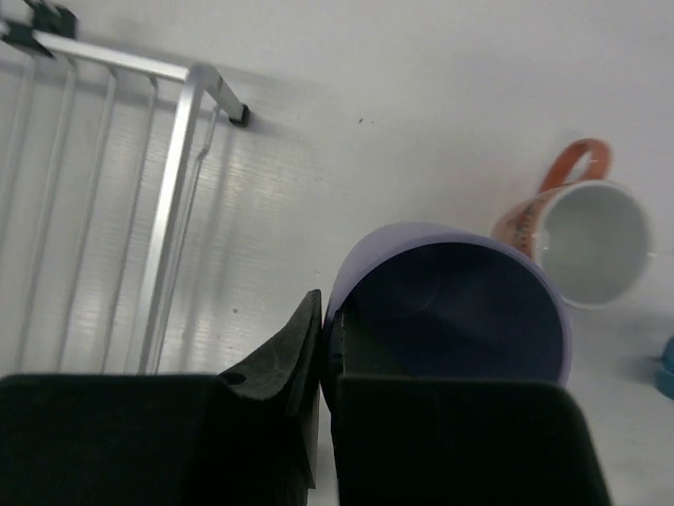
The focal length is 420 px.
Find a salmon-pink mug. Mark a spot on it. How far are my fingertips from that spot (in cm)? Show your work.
Where the fingertips would meet: pixel (330, 301), depth ≈ 14.9 cm
Salmon-pink mug: pixel (583, 229), depth ≈ 25.6 cm
Forward = object depth - fingertip depth = 25.6 - 14.9 = 10.7 cm
Right of the fingertips ≈ 15.4 cm
Down from the fingertips ≈ -3.2 cm
Total distance = sqrt(forward^2 + right^2 + down^2) = sqrt(10.7^2 + 15.4^2 + (-3.2)^2) = 19.0 cm
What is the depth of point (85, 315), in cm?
28.9
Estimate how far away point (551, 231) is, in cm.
28.8
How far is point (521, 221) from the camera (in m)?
0.235
